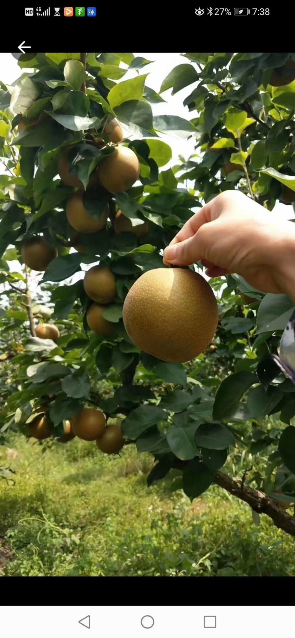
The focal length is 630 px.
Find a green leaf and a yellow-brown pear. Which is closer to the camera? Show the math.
Green leaf: pixel (75, 121), depth ≈ 98.0 cm
Yellow-brown pear: pixel (171, 314), depth ≈ 69.1 cm
Compare the depths: 69.1 < 98.0
Closer to the camera: yellow-brown pear
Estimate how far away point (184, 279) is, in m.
0.711
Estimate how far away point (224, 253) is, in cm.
66.0
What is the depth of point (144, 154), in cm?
115.0
